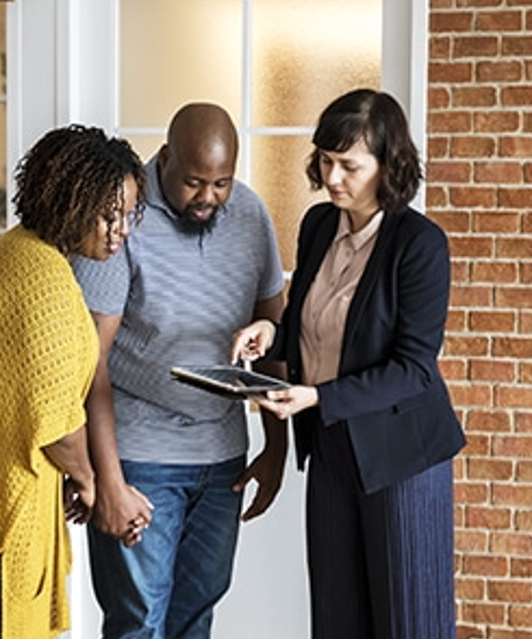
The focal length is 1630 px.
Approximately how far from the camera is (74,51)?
486 cm

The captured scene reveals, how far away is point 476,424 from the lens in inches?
179

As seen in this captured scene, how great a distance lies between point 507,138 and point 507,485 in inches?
37.7

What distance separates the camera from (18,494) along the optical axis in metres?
2.96

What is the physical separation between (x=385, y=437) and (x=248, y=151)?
1.66m

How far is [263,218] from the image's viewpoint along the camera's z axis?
3600 mm

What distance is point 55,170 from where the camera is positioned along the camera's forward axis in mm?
3039

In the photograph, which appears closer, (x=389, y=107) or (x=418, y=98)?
(x=389, y=107)

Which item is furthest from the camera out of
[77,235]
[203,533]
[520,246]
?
[520,246]

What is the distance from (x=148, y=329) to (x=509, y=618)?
1666 millimetres

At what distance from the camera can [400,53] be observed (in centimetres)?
465

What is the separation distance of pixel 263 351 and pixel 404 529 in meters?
0.48

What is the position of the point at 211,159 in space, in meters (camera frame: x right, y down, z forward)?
(-0.11, -0.33, 3.33)

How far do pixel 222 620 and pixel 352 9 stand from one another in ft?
6.01

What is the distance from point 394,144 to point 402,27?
1379mm

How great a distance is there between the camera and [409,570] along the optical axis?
3.40m

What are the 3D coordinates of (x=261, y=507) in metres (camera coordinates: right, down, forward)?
(-0.01, 0.42, 3.64)

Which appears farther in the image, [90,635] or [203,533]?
[90,635]

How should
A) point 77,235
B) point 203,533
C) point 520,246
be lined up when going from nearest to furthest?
1. point 77,235
2. point 203,533
3. point 520,246

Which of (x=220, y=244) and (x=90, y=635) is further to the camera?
(x=90, y=635)

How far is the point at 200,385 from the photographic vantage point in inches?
125

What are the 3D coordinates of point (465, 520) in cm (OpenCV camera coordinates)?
(56, 56, 458)

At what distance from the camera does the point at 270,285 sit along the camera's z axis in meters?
3.62
